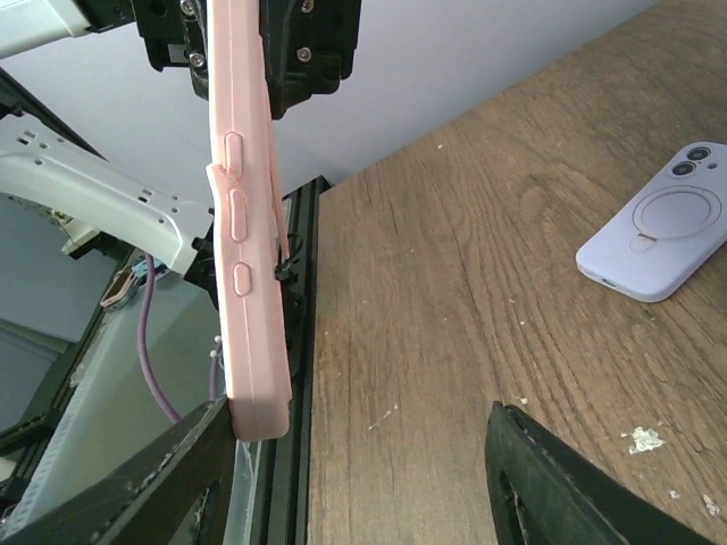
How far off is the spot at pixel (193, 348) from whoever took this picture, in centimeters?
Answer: Approximately 63.2 cm
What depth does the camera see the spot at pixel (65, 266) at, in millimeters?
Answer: Approximately 3190 mm
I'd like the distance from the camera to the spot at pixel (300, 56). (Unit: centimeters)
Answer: Approximately 20.6 cm
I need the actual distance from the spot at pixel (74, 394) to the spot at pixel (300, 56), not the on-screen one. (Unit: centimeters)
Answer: Approximately 77.5 cm
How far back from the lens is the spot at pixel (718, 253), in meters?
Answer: Approximately 0.316 m
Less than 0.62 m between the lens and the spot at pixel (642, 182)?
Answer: Yes
